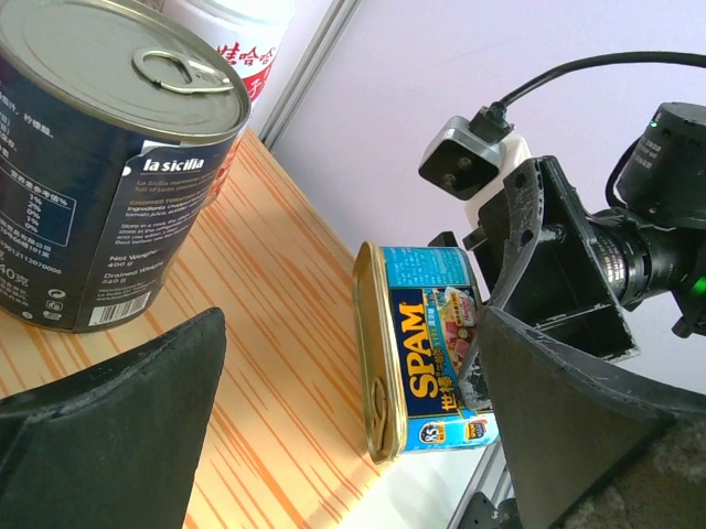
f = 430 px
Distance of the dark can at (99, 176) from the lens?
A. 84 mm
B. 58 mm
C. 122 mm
C
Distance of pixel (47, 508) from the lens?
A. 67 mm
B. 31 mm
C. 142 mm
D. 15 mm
A
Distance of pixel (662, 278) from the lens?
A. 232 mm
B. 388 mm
A
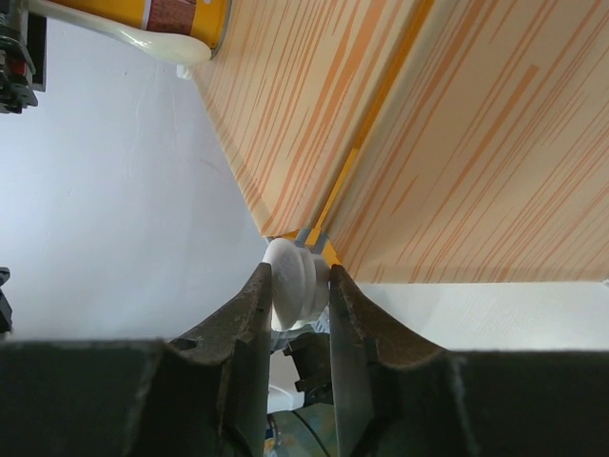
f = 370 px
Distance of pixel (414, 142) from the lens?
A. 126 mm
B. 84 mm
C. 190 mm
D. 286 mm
A
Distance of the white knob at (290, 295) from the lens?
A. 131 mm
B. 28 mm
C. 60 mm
A
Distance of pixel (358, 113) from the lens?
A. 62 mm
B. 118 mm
B
